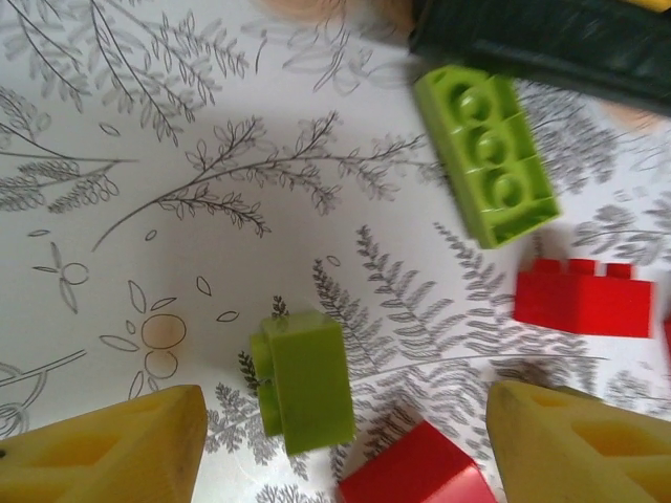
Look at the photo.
<question>Which one is more distant from the lens: the green brick seen at (301, 383) or the point at (156, 214)?</question>
<answer>the point at (156, 214)</answer>
<question>Which object lies further away from the lens, the point at (104, 370) or the point at (388, 286)?</question>
<answer>the point at (388, 286)</answer>
<question>is the table seen at (157, 126) further away than 0.08 m from cam
(yes/no)</question>
<answer>yes</answer>
<question>Estimate the distance between the camera and the red brick seen at (414, 472).</question>
<answer>0.125 m</answer>
<question>So how far away from us is the point at (504, 224) in this picture?</question>
<answer>0.146 m</answer>
<question>Now find how far the green brick seen at (301, 383) is from the red brick seen at (414, 472).</question>
<answer>0.052 m</answer>
<question>What distance is the point at (342, 449) from the camera at?</question>
<answer>0.139 m</answer>
